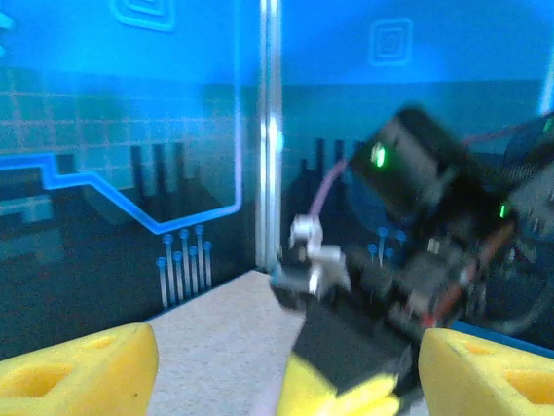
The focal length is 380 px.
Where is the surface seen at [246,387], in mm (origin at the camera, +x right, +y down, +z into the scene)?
(-40, 236, 497)

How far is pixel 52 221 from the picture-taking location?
52.8cm

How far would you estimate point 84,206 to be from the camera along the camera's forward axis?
56.0 centimetres

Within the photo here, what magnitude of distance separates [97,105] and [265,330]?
1.423 feet

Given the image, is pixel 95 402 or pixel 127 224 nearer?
pixel 95 402

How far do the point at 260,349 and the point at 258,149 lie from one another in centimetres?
43.2

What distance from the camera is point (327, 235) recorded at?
0.812 metres

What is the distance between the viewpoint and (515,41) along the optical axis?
0.545 m

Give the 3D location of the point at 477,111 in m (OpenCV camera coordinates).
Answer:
(0.317, -0.152, 0.591)

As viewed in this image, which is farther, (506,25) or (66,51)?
(506,25)

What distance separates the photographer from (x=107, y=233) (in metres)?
0.596

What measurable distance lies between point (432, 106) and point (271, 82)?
0.333 m

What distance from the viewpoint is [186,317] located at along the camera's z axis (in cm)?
66.7

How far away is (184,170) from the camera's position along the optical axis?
2.286 ft

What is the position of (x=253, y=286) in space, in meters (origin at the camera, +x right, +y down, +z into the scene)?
(-0.048, 0.163, 0.782)

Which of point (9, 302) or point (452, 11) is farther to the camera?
point (452, 11)

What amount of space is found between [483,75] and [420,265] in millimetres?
479

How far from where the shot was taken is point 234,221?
82.2cm

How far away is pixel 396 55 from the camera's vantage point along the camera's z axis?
0.651 m

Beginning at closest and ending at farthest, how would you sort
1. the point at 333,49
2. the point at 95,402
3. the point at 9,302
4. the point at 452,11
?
the point at 95,402 → the point at 9,302 → the point at 452,11 → the point at 333,49

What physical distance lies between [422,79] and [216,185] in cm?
42.5

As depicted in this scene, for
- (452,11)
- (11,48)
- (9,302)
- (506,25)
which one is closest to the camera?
(11,48)

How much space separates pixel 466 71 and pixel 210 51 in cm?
44.2
